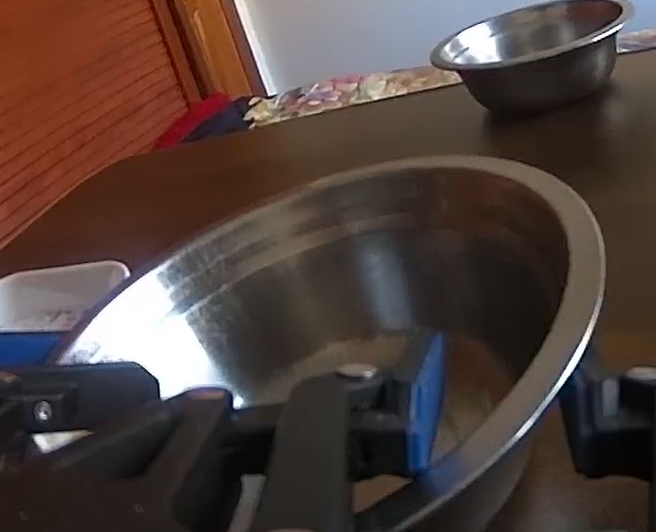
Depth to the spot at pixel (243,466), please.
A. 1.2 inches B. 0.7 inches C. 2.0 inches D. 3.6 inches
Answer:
D. 3.6 inches
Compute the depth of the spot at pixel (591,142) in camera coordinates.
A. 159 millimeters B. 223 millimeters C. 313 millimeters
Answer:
C. 313 millimeters
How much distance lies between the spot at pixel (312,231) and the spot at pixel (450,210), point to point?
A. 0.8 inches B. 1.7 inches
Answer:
B. 1.7 inches
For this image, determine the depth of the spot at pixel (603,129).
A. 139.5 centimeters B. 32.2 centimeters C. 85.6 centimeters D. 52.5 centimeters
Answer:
B. 32.2 centimeters
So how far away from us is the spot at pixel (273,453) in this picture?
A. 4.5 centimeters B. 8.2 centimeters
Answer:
B. 8.2 centimeters
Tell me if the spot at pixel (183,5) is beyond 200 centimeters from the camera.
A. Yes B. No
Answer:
B. No
